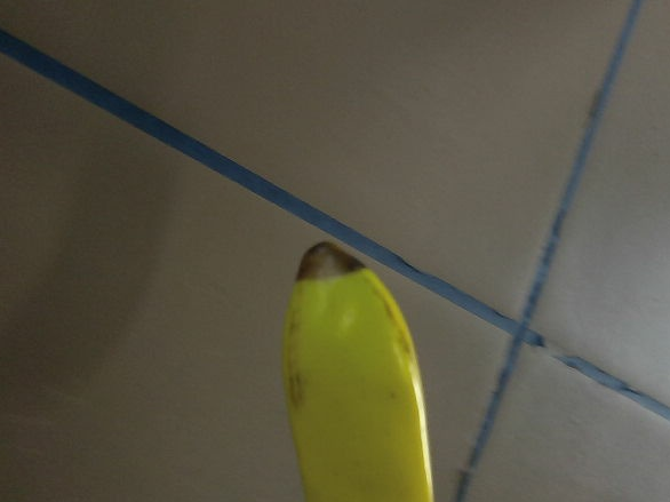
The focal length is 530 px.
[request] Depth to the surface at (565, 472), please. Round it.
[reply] 43 cm.
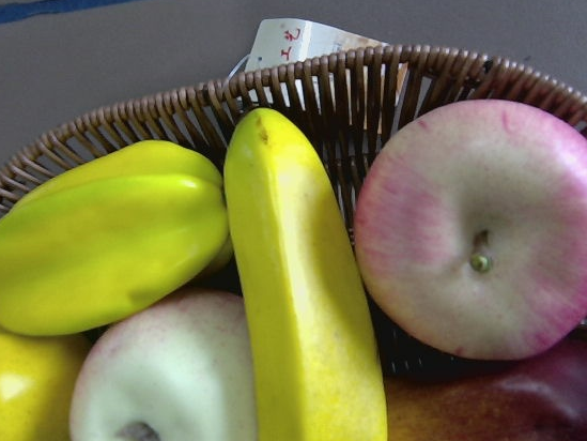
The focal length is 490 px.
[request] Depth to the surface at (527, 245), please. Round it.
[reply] 14 cm.
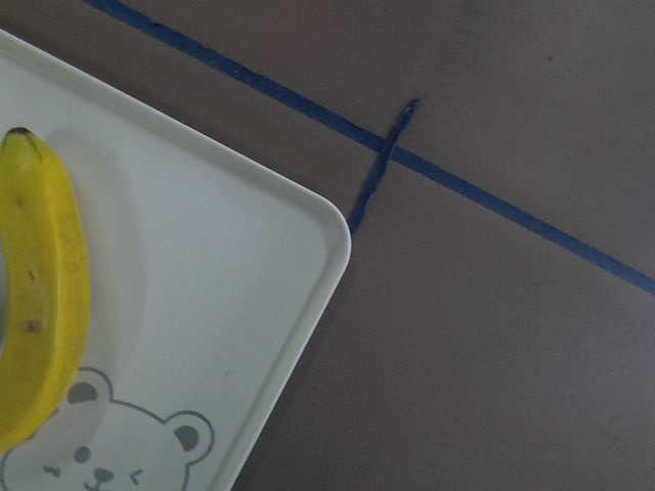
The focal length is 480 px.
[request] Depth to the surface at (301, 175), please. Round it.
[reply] 31 cm.
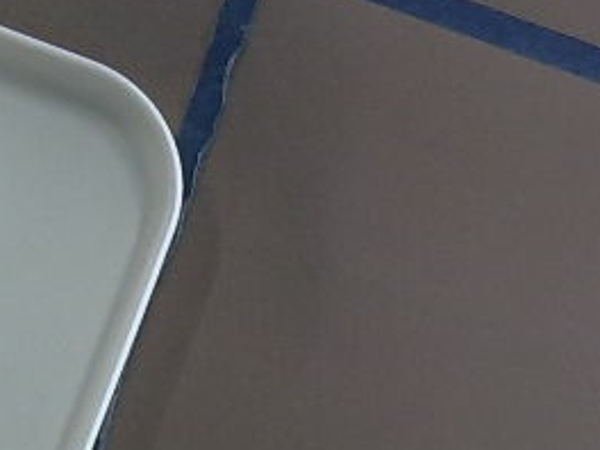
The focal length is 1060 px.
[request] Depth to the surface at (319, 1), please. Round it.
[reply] 31 cm.
